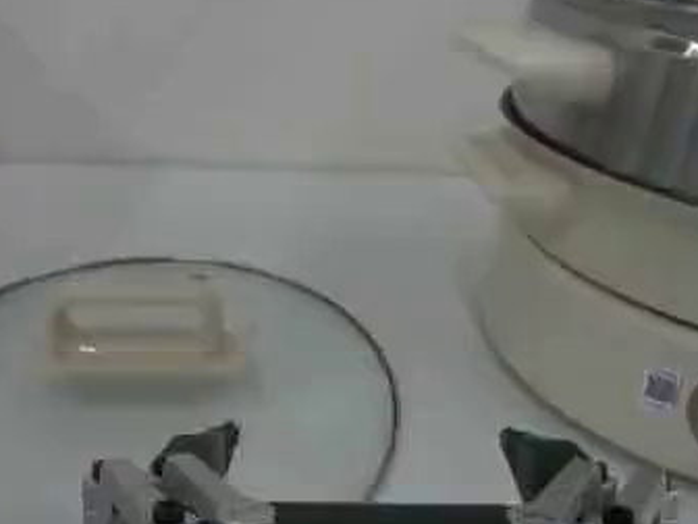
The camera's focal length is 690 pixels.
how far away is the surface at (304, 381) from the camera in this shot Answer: 40.3 centimeters
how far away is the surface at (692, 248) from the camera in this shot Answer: 30.5 centimeters
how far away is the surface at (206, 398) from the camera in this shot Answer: 38.3 centimeters
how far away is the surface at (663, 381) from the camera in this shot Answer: 33.4 centimeters
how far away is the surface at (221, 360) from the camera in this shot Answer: 37.0 centimeters
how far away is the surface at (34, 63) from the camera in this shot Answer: 61.2 centimeters
